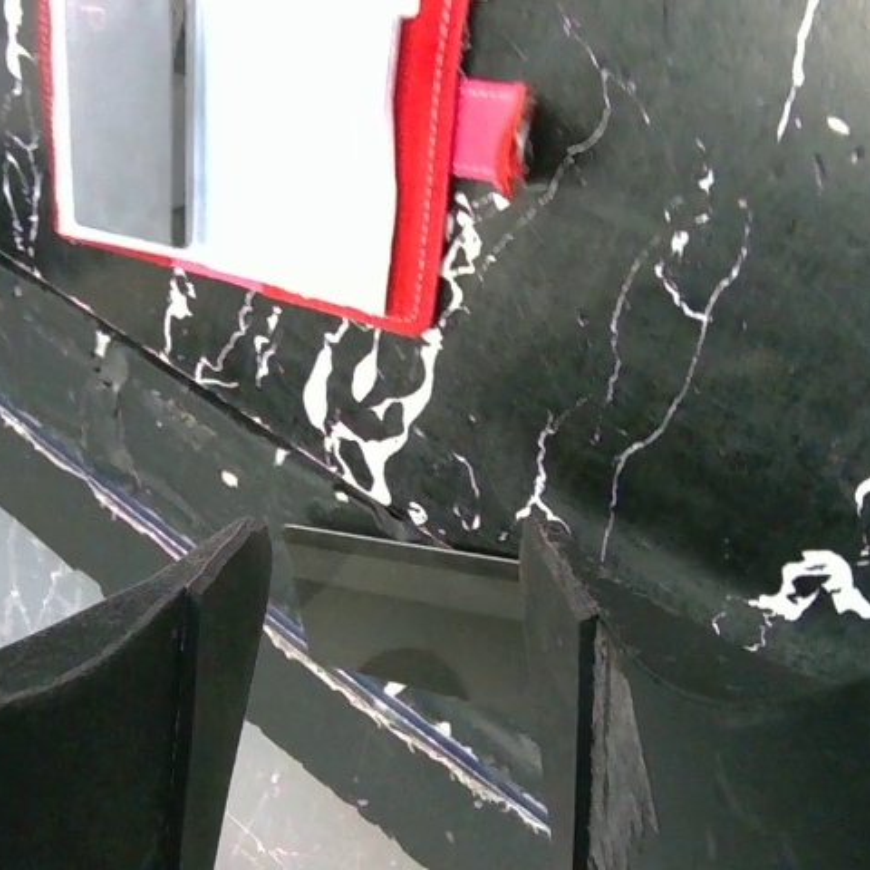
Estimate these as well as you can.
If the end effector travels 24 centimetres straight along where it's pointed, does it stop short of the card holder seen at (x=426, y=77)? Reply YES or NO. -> NO
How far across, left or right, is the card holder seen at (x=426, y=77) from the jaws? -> right by 0.8 centimetres
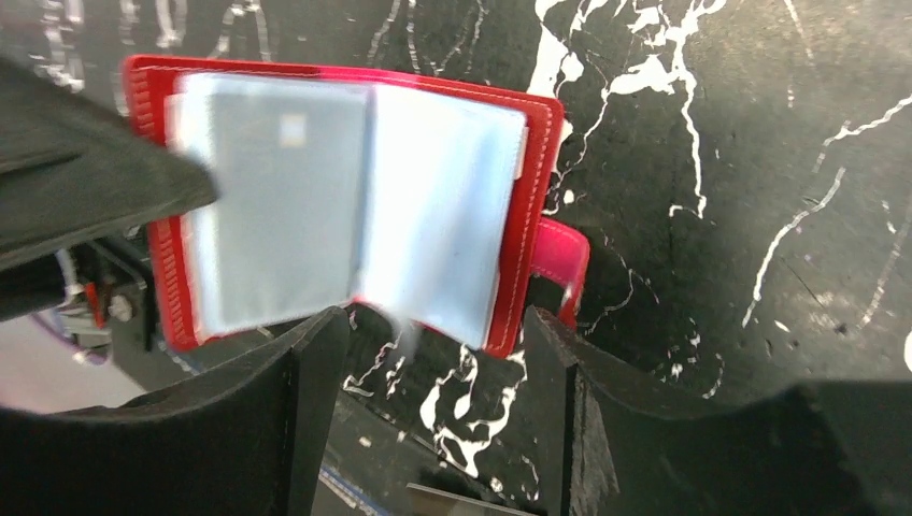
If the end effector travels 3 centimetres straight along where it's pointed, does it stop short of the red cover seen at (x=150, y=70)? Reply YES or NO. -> YES
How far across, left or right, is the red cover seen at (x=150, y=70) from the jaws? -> left by 8.0 centimetres
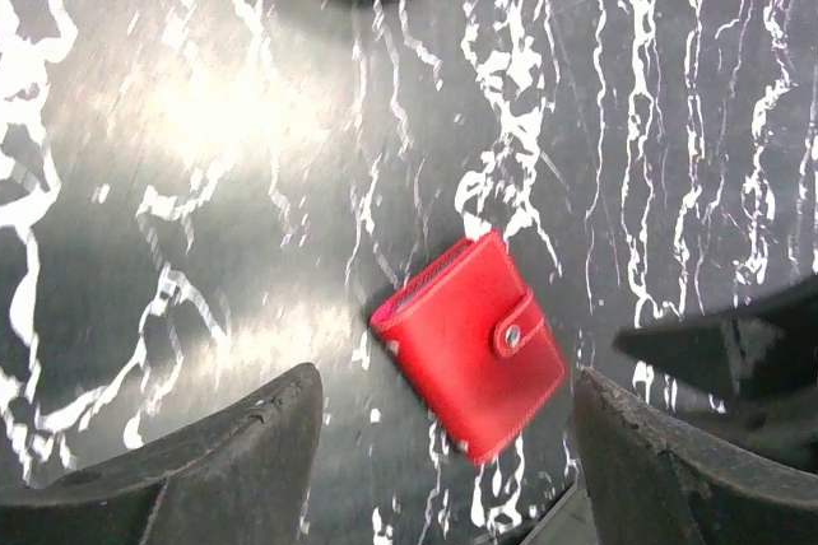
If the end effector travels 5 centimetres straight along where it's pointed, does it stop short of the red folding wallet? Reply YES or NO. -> YES
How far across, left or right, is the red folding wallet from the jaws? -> right by 0.6 centimetres
